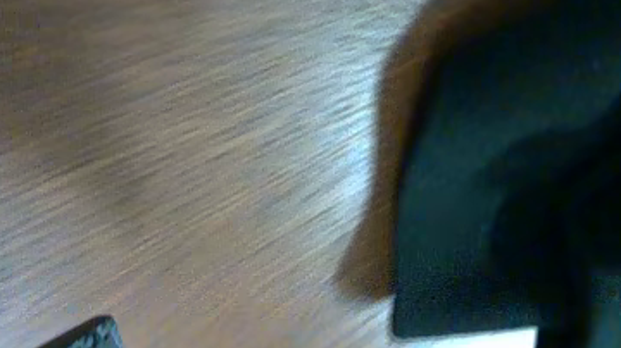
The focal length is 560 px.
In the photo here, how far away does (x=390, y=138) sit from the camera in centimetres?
13.2

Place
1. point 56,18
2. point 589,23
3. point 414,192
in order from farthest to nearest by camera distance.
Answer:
1. point 414,192
2. point 589,23
3. point 56,18

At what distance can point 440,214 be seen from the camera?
14.4cm

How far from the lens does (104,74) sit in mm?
98

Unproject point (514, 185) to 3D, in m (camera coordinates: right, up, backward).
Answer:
(0.055, -0.003, -0.145)

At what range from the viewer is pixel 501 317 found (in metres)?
0.157

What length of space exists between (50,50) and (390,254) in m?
0.095

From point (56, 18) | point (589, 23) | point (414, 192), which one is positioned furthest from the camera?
point (414, 192)

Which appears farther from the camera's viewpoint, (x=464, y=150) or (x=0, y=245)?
(x=464, y=150)

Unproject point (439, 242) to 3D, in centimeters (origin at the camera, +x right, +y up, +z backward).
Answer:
(3.5, -1.8, -14.8)

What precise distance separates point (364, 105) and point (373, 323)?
7.1 cm

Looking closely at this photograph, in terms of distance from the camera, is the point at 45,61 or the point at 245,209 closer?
the point at 45,61

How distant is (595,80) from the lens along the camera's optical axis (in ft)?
0.395

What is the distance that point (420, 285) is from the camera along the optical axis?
15.0 cm

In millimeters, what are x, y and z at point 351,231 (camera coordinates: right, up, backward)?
(11, -14, -142)

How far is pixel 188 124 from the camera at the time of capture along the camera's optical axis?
109 millimetres

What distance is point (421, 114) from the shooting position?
13.3 centimetres

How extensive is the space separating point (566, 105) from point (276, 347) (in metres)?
0.095

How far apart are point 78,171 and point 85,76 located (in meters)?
0.018

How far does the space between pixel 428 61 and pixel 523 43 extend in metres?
0.022

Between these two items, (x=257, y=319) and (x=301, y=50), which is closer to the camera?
(x=301, y=50)

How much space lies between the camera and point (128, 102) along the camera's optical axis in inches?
4.03
